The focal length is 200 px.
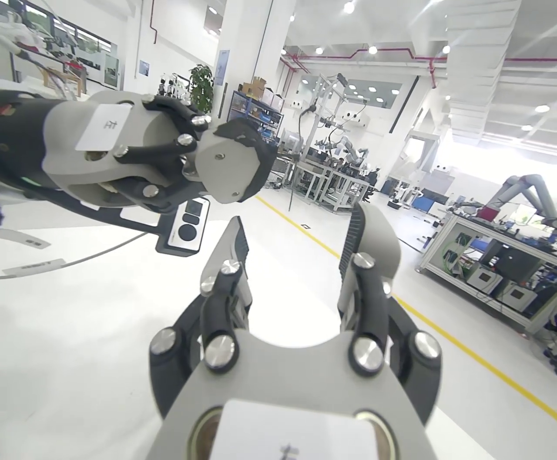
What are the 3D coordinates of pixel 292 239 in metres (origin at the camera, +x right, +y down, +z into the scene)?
(-0.032, 0.290, 2.348)

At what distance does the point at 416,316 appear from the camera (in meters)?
1.801

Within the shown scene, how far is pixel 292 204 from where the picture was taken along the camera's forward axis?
362.7cm

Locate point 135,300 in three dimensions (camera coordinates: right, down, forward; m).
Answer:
(-0.268, 0.143, 0.324)

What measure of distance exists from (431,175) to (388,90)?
302.5 centimetres

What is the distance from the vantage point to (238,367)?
5.5 cm

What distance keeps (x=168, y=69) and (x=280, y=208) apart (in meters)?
5.439

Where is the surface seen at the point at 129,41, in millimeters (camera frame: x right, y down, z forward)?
(-4049, -4245, 4726)

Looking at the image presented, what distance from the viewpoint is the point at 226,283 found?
0.260 ft

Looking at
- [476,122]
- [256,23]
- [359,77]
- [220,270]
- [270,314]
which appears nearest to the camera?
[220,270]

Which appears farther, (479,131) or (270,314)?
(479,131)

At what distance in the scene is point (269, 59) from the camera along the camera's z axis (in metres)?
4.512

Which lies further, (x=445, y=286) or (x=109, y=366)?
(x=445, y=286)

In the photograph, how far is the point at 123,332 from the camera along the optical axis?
0.277 meters

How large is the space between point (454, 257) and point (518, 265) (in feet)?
2.165

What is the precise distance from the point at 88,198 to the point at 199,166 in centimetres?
7.6

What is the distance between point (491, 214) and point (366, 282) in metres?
3.593

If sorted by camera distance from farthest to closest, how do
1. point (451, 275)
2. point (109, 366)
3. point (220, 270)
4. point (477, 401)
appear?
point (451, 275) → point (477, 401) → point (109, 366) → point (220, 270)

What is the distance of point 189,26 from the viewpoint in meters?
5.159

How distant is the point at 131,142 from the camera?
0.113m

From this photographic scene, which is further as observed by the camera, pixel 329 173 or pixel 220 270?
pixel 329 173

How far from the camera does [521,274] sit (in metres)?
2.360

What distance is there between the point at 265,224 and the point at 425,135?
21.277 ft
